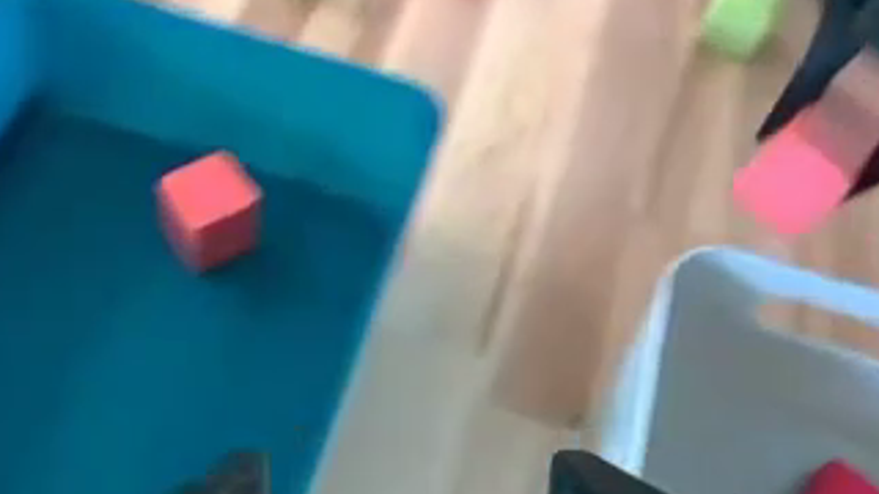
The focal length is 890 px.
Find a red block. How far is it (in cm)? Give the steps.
Location: (207, 193)
Opposite edges: (189, 165), (234, 256)
Apparent size = sqrt((234 - 189)**2 + (256 - 165)**2) = 102 px
Physical size ~ 4.0 cm
Depth = focal length * physical size / apparent size = 890 * 4.0 / 102 = 34.9 cm
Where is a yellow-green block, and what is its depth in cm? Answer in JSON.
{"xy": [743, 12], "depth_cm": 45.5}
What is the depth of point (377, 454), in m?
0.336
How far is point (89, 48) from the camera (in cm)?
37.8
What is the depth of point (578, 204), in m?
0.408
